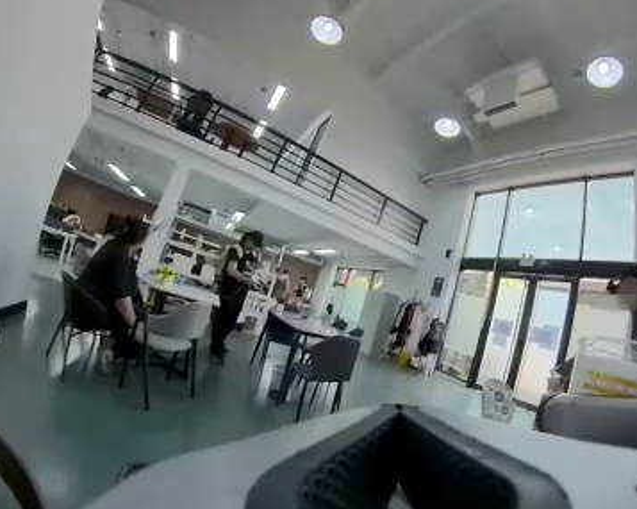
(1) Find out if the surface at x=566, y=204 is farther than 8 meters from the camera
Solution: No.
